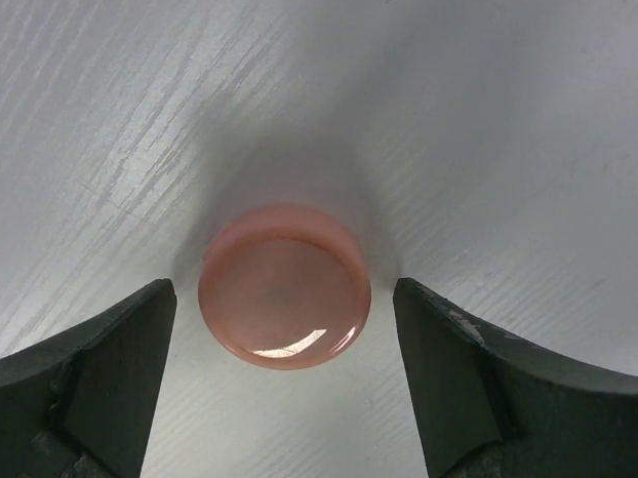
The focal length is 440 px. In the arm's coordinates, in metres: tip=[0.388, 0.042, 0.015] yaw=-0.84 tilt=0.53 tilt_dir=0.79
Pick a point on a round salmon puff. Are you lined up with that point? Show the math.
Round salmon puff: pixel (285, 316)
Going straight down, the gripper lands at: (283, 288)
Error right in the image ≈ 0.001 m
Error up in the image ≈ -0.003 m
Image right, in the arm's axes = (cos(yaw), sin(yaw)) = (cos(-0.84), sin(-0.84)) = (0.667, -0.745)
Image up, in the arm's axes = (-sin(yaw), cos(yaw)) = (0.745, 0.667)
Move = error right · image right + error up · image up = 0.001 · (0.667, -0.745) + (-0.003) · (0.745, 0.667) = (-0.002, -0.003) m
Goal = tip + move = (0.388, 0.042) + (-0.002, -0.003) = (0.386, 0.039) m
Distance to move = √((-0.002)² + (-0.003)²) = 0.004 m
Lined up (within 0.02 m)? 0.004 < 0.02, so yes
